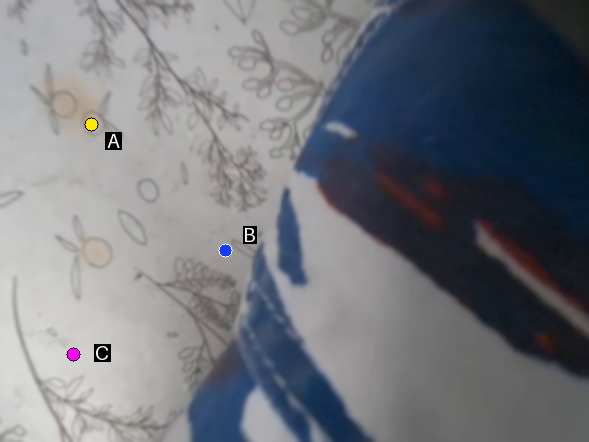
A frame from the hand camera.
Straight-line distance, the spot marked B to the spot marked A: 0.05 m.
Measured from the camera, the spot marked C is 0.14 m away.
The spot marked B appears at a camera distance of 0.14 m.
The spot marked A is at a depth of 0.14 m.
